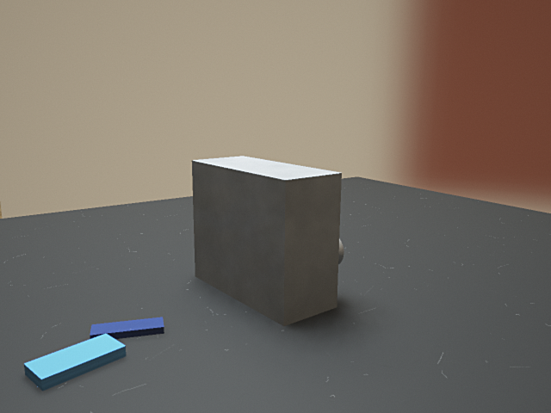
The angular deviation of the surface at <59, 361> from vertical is 90°.
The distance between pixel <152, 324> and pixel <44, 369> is 0.110 meters.
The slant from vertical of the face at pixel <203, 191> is 0°.
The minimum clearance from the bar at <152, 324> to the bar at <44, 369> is 0.007 meters.
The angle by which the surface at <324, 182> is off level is 90°.
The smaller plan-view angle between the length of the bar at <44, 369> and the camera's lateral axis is 47°.
